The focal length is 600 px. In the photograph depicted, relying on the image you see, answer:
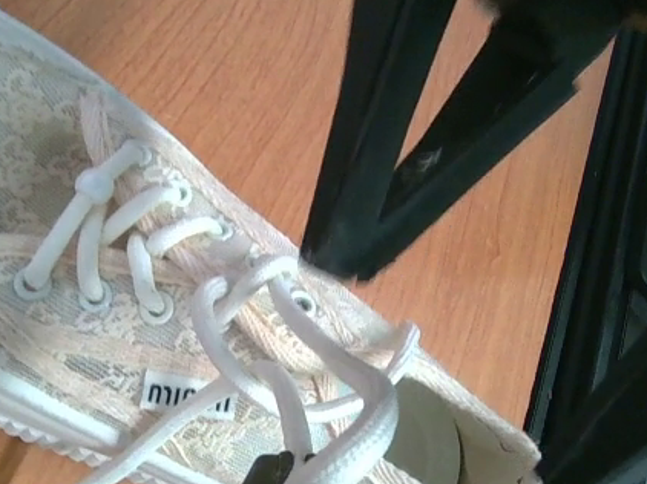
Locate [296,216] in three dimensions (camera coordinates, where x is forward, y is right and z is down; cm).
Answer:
(25.4, -1.1, -1.0)

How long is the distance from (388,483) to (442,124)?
0.10 meters

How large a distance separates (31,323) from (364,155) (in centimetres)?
9.9

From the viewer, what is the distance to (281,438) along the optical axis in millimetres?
158

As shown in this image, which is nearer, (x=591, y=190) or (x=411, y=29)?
(x=411, y=29)

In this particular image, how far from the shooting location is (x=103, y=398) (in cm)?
14.9

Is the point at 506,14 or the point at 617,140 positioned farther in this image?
the point at 617,140

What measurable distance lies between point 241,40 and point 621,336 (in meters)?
0.27

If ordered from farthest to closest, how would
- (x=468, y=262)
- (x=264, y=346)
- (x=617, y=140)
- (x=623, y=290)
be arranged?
(x=617, y=140), (x=623, y=290), (x=468, y=262), (x=264, y=346)

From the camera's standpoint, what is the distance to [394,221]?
0.11 m

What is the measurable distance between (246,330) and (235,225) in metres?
0.03

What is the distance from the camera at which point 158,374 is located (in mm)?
152

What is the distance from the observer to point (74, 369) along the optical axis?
0.15 metres

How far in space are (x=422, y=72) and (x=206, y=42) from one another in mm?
176

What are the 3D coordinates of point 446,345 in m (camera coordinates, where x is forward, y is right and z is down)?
(0.279, 0.057, 0.048)

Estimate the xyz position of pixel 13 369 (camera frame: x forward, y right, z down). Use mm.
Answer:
(144, -77, 32)

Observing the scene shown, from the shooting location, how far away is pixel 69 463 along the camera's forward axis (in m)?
0.18

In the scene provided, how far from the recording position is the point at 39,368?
14.5cm

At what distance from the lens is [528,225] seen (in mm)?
332

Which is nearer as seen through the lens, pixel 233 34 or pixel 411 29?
pixel 411 29

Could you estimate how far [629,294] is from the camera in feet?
1.21

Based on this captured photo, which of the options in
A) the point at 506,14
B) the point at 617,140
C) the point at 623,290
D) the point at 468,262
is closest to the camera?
the point at 506,14

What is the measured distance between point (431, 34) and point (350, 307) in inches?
3.74
